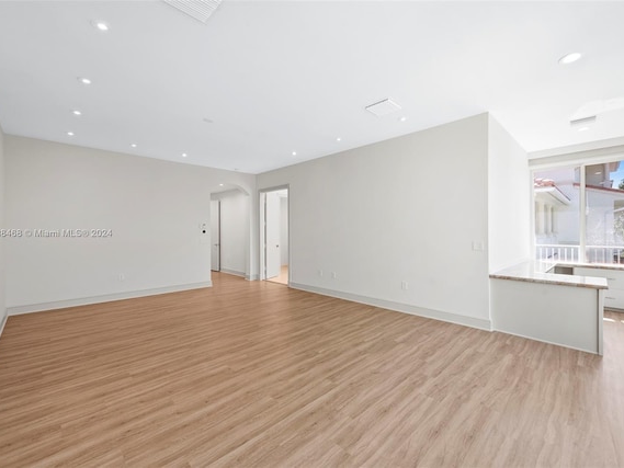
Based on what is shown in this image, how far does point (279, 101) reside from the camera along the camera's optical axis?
3.41 m

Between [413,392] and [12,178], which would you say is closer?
[413,392]

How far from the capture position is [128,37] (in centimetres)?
231

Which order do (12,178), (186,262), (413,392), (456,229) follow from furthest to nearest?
1. (186,262)
2. (12,178)
3. (456,229)
4. (413,392)

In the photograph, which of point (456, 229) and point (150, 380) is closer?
point (150, 380)

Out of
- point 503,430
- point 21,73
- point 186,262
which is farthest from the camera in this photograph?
point 186,262

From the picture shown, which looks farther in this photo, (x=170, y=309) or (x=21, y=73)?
(x=170, y=309)

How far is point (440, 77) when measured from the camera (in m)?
2.80

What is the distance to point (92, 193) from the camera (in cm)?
543

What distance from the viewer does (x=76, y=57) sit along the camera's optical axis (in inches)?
102

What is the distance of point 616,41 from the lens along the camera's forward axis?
87.1 inches

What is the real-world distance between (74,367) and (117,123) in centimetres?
320

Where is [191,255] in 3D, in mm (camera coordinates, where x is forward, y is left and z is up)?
(6618, 2756, -502)

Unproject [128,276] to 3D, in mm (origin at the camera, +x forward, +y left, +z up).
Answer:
(5773, 3626, -849)

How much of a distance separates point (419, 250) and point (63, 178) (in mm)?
6214

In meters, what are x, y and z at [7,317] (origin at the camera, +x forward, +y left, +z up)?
(4.52, 4.66, -1.28)

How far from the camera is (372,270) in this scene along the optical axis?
5.02 meters

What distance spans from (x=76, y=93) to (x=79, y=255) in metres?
3.20

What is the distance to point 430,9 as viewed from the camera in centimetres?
195

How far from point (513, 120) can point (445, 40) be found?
7.51 feet

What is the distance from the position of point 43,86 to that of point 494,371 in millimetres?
5427

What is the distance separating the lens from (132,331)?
3891 mm

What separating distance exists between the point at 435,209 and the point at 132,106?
14.0 ft
